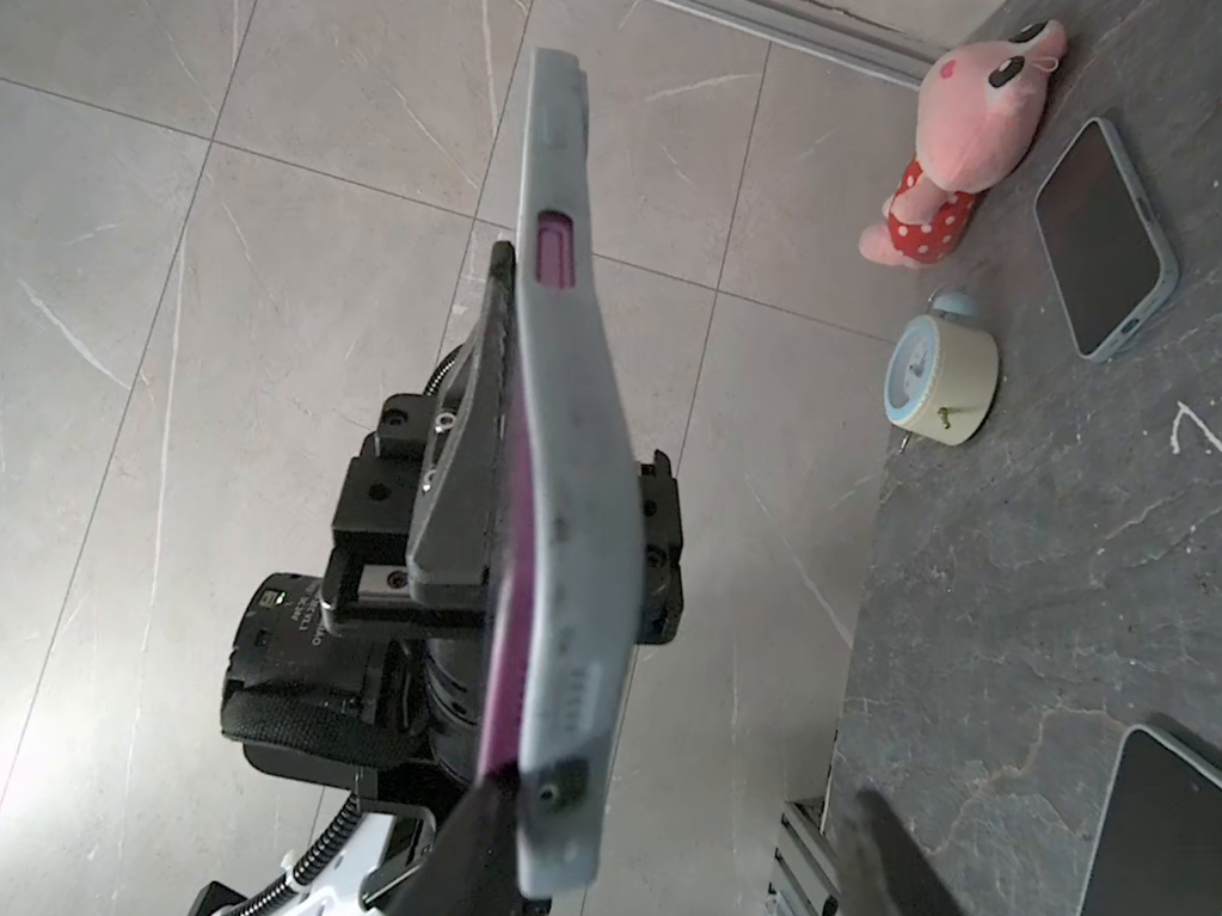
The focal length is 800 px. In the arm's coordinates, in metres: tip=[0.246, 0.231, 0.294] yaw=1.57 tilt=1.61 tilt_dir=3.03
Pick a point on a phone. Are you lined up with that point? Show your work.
Phone: pixel (1181, 834)
Going straight down, the gripper lands at: (665, 824)
Offset right in the picture: about -0.128 m, ignoring height (the point only appears right of the landing spot because of the viewpoint)
Offset up in the picture: about 0.177 m
Picture right, in the arm's axes = (cos(yaw), sin(yaw)) = (cos(1.57), sin(1.57)) = (0.001, 1.000)
Picture up, in the arm's axes = (-sin(yaw), cos(yaw)) = (-1.000, 0.001)
Move = offset right * picture right + offset up * picture up = -0.128 * (0.001, 1.000) + 0.177 * (-1.000, 0.001) = (-0.177, -0.128) m
Target = tip + move = (0.246, 0.231) + (-0.177, -0.128) = (0.069, 0.103) m
Length of the move = sqrt((-0.177)^2 + (-0.128)^2) = 0.218 m
Lined up (within 0.02 m)? 0.218 >= 0.02, so no
